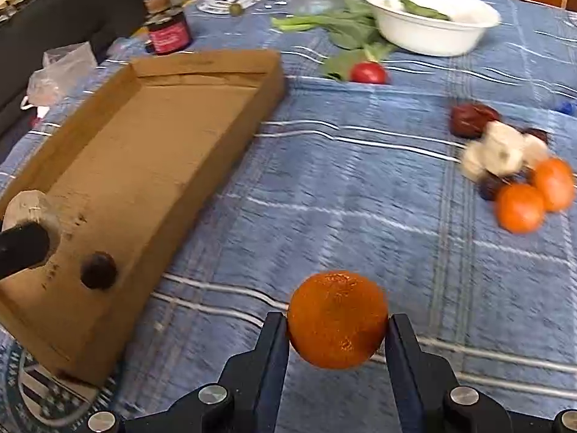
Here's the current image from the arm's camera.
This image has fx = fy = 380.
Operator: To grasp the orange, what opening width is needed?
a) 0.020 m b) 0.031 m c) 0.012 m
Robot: b
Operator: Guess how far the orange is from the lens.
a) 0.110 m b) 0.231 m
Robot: a
